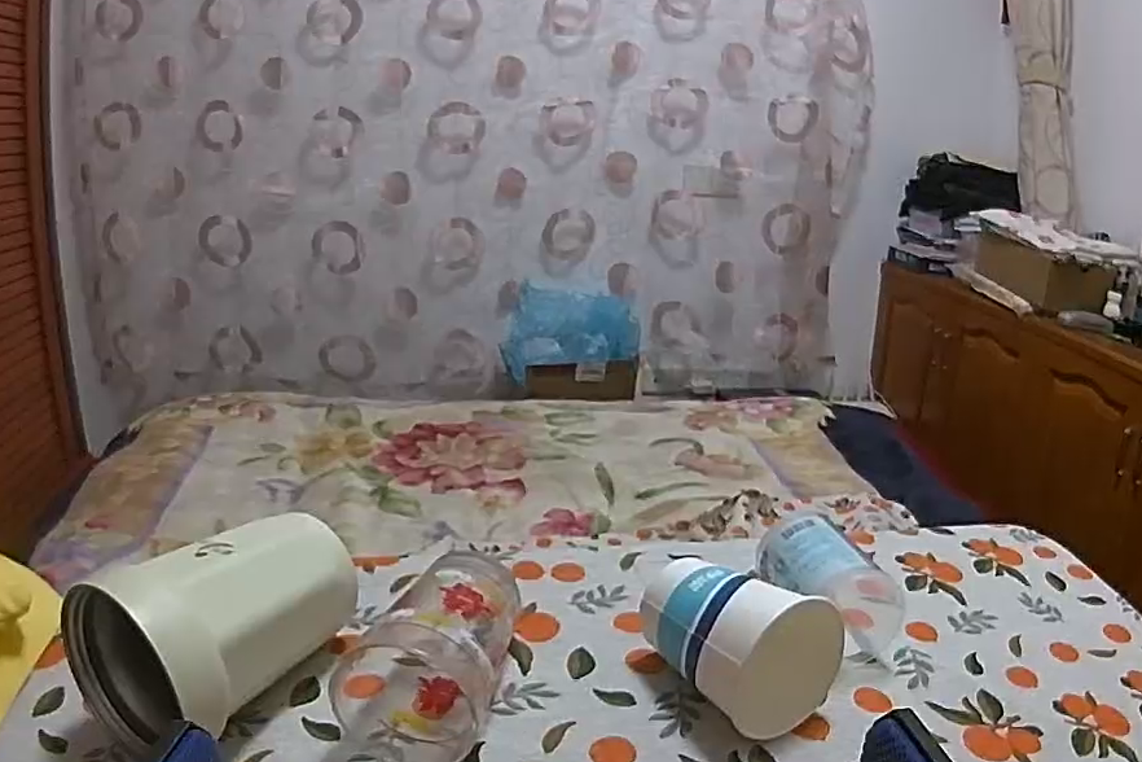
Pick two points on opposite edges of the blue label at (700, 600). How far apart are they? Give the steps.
True size: about 5.1 cm
Edges: (669, 661), (719, 566)
Apparent size = sqrt((719 - 669)^2 + (661 - 566)^2) = 107 px
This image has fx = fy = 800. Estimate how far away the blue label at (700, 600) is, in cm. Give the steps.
Depth = focal length * true size / apparent size = 800 * 5.1 / 107 = 38.1 cm
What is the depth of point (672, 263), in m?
2.188
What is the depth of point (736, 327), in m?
2.253
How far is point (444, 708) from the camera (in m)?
0.362
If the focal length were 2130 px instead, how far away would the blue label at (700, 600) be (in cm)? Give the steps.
Depth = focal length * true size / apparent size = 2130 * 5.1 / 107 = 101.5 cm
